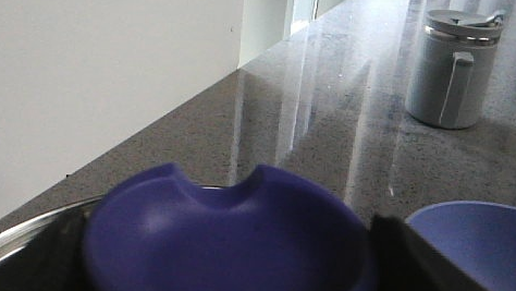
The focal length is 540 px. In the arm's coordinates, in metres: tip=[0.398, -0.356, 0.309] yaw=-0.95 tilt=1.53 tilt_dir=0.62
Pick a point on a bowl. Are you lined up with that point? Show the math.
Bowl: pixel (247, 274)
Going straight down, the gripper lands at: (230, 249)
Error right in the image: about 0.002 m
Error up in the image: about -0.015 m
Image right, in the arm's axes = (cos(yaw), sin(yaw)) = (cos(-0.95), sin(-0.95)) = (0.582, -0.813)
Image up, in the arm's axes = (-sin(yaw), cos(yaw)) = (0.813, 0.582)
Move = error right * image right + error up * image up = 0.002 * (0.582, -0.813) + (-0.015) * (0.813, 0.582) = (-0.011, -0.010) m
Target = tip + move = (0.398, -0.356) + (-0.011, -0.010) = (0.387, -0.366) m
Length of the move = sqrt((-0.011)^2 + (-0.010)^2) = 0.015 m
Lined up (within 0.02 m)? 0.015 < 0.02, so yes
